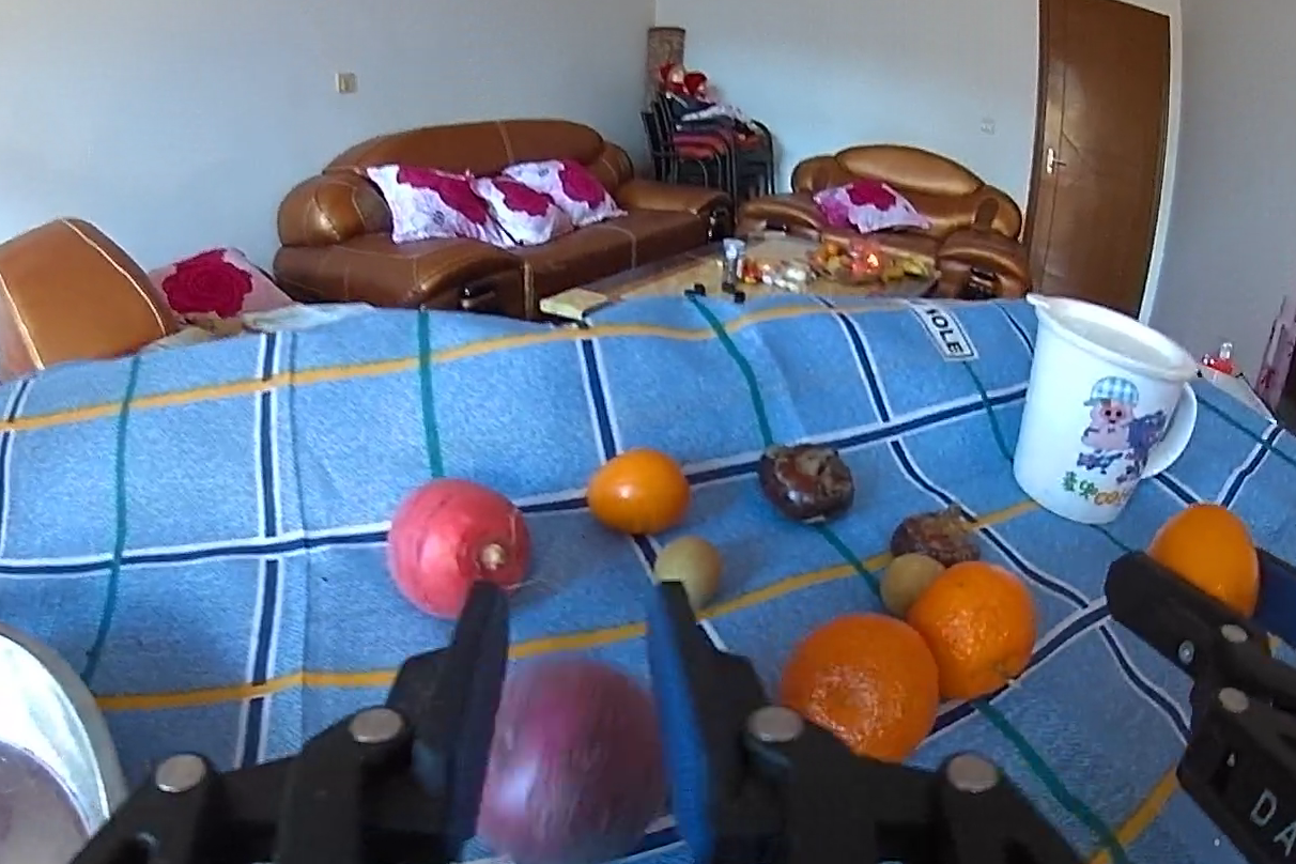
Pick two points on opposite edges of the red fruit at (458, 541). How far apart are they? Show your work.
Physical size ~ 4.9 cm
Edges: (392, 576), (519, 510)
Size in pixels = sqrt((519 - 392)**2 + (576 - 510)**2) = 143 px
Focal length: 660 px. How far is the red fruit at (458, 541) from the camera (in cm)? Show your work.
Distance from the camera = focal length * physical size / size in pixels = 660 * 4.9 / 143 = 22.6 cm
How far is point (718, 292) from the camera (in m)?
1.657
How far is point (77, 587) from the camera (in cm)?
22.1
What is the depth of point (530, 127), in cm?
299.8
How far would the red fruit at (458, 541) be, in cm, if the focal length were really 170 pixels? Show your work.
Distance from the camera = focal length * physical size / size in pixels = 170 * 4.9 / 143 = 5.8 cm
